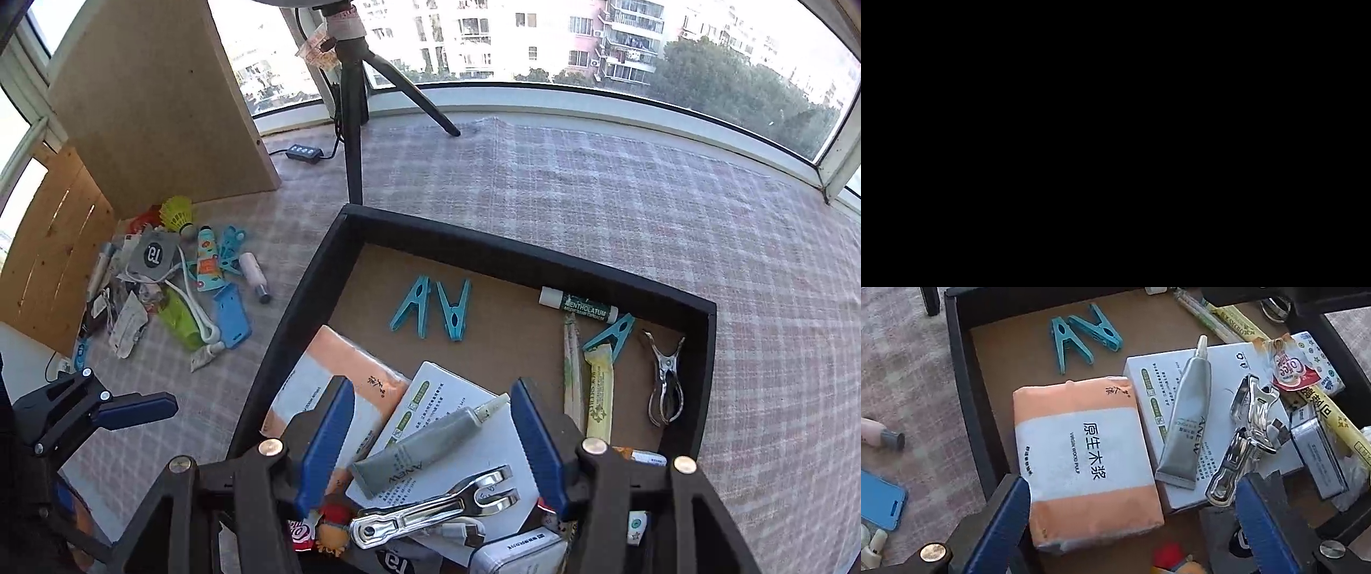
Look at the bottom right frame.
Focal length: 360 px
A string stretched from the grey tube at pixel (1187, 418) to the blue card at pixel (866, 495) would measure 26cm.
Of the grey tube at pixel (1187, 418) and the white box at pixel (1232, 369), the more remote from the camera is the white box.
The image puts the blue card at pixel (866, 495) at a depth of 21cm.
